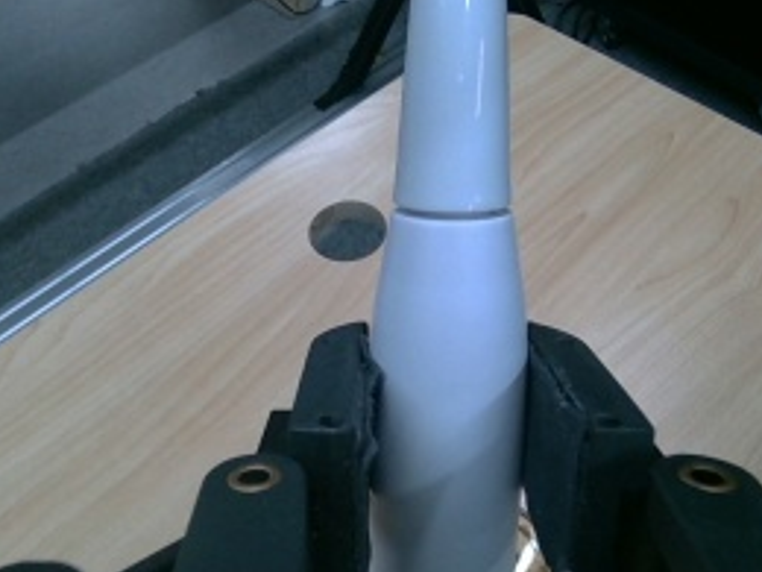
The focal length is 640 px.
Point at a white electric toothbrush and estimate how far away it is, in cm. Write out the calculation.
Position in the image: (449, 309)
Endpoints: (373, 340), (526, 340)
Apparent size = 526 - 373 = 153 px
Actual size ≈ 2.2 cm
Depth = focal length * actual size / apparent size = 640 * 2.2 / 153 = 9.2 cm
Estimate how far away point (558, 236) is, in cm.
39.2
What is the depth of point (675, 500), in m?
0.067
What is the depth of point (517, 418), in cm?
9.5
